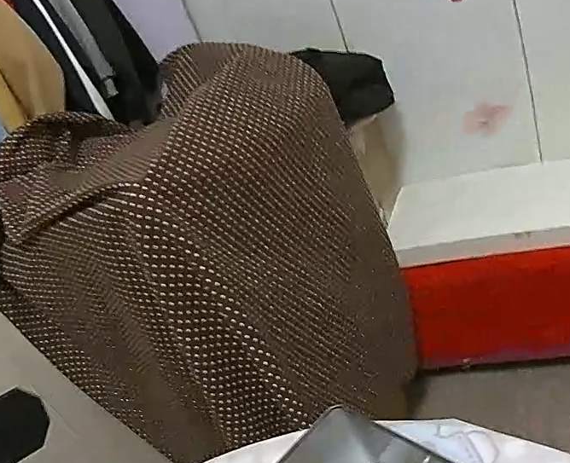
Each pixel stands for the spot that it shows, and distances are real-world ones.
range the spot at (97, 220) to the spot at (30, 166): 37.2 cm.
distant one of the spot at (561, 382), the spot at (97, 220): The spot at (561, 382).
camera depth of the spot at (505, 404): 107.3 cm.
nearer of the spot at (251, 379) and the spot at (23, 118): The spot at (251, 379).
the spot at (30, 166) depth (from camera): 92.2 cm.
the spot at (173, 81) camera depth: 112.4 cm.
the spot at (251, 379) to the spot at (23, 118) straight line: 70.1 cm.
